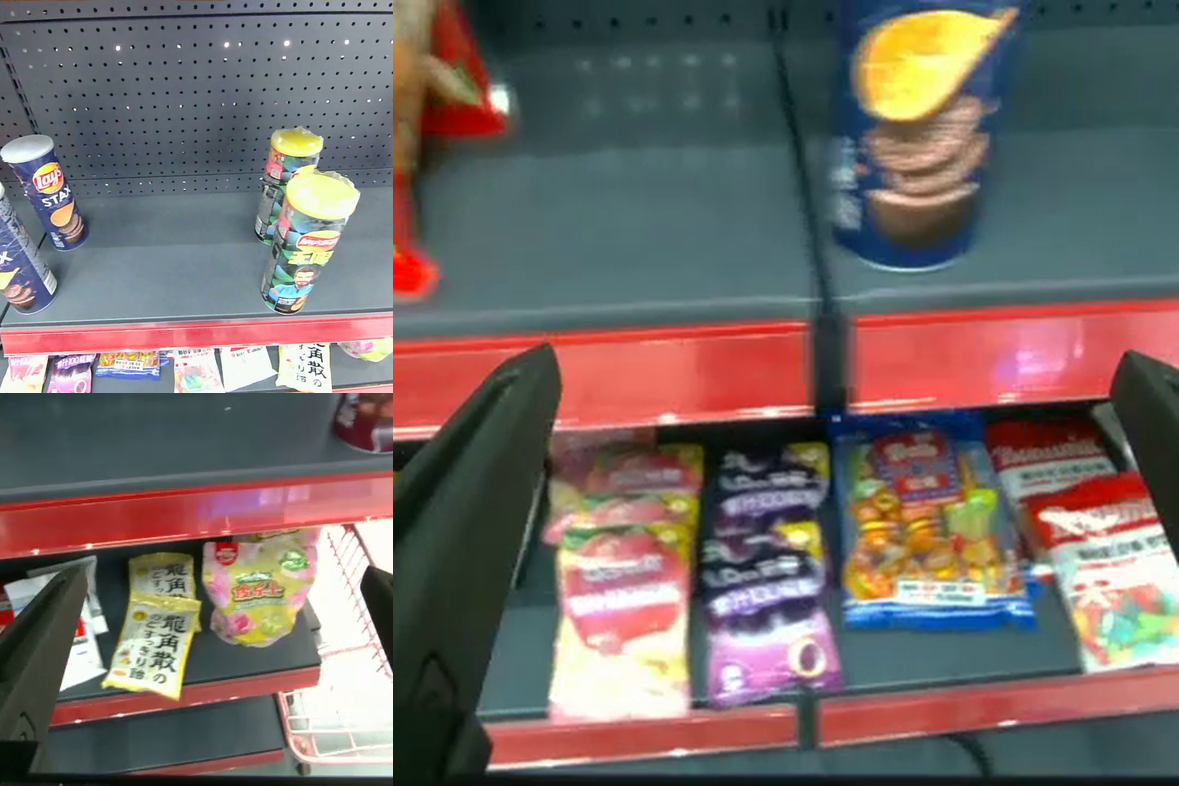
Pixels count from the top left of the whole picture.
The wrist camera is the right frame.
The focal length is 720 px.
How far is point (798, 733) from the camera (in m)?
0.609
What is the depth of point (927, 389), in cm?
30.0
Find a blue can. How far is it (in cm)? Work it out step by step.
Pixel: (915, 132)
Opposite edges: (837, 128), (991, 137)
Size in the image = √((991 - 837)² + (137 - 128)²) = 154 px
Real size ≈ 5.8 cm
Distance from the camera = focal length · real size / size in the image = 720 · 5.8 / 154 = 27.1 cm
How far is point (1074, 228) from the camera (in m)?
0.328
